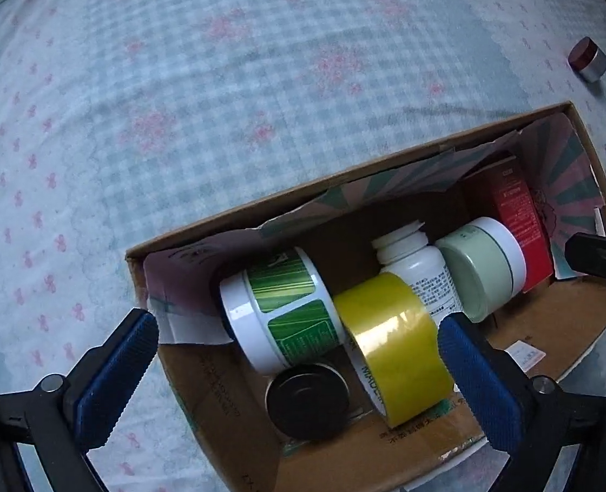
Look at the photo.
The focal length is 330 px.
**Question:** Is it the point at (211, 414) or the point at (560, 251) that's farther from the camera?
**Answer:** It would be the point at (560, 251).

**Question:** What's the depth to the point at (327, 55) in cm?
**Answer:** Close to 25.6 cm.

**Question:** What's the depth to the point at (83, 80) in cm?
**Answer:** Roughly 24.0 cm.

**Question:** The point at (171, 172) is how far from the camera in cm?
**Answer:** Looks like 24.1 cm.

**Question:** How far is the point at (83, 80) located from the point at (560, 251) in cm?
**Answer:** roughly 47.5 cm

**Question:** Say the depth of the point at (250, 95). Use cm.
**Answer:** 24.9 cm or so.

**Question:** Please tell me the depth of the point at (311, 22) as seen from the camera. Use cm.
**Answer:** Estimated at 25.7 cm.

